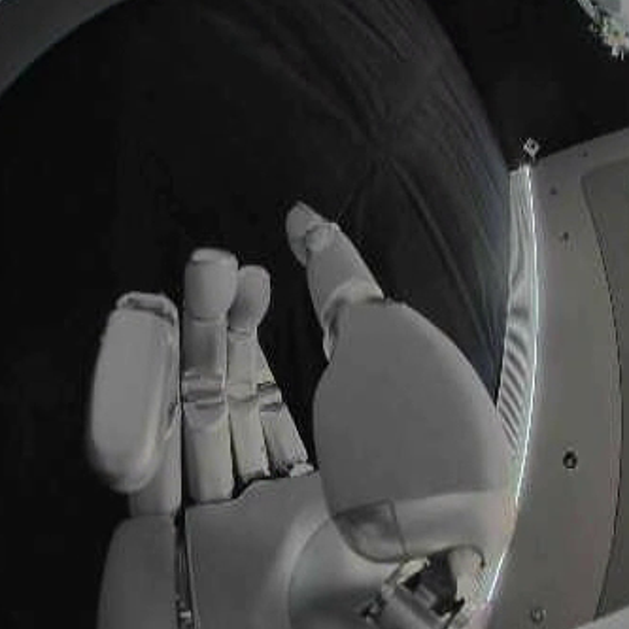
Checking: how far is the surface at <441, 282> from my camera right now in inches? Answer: 43.5
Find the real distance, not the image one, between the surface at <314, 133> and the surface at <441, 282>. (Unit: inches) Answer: 30.1
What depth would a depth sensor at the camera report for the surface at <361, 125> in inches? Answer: 34.8
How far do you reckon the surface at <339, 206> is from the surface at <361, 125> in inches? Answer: 12.9
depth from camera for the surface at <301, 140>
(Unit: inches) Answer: 29.3
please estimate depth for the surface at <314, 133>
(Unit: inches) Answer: 30.4
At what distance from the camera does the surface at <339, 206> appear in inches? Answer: 31.9
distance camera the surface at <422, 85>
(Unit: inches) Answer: 46.0
